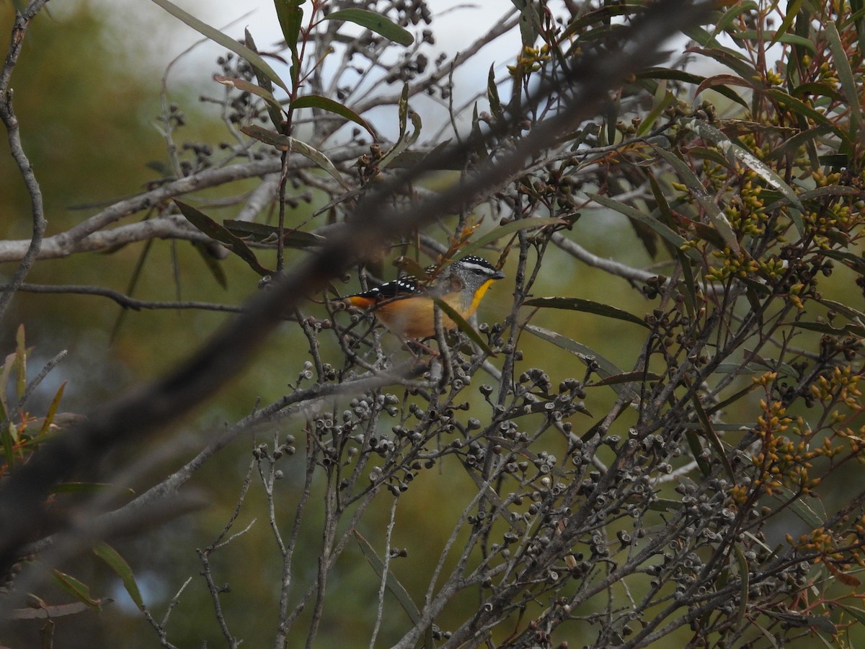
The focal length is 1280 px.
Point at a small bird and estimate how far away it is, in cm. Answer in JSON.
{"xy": [419, 297], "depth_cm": 72.2}
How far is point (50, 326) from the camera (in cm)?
106.1
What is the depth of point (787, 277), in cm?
52.5
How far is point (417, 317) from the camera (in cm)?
75.1
